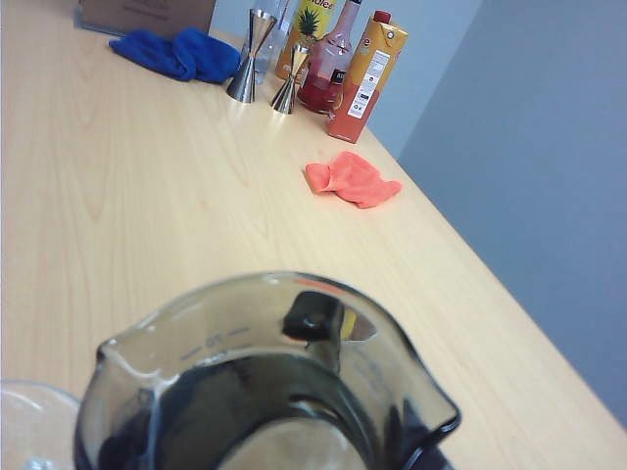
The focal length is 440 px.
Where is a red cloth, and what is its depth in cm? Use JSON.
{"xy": [349, 175], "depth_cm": 75.7}
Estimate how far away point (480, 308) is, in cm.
63.2
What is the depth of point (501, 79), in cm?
203.8
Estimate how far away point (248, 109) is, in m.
0.867
